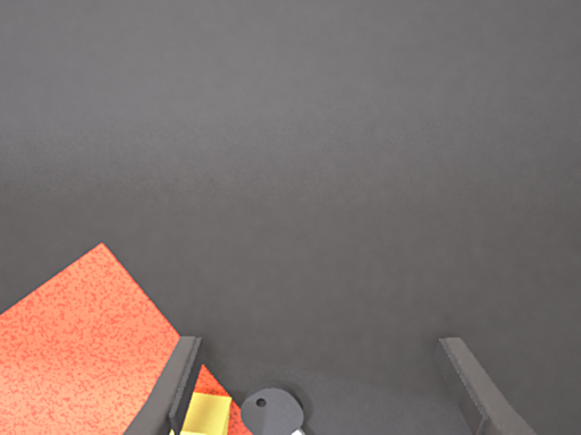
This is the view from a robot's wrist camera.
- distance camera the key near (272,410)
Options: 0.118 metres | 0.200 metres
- 0.118 metres
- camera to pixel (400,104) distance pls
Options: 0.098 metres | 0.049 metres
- 0.098 metres
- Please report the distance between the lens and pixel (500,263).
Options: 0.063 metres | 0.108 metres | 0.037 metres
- 0.108 metres
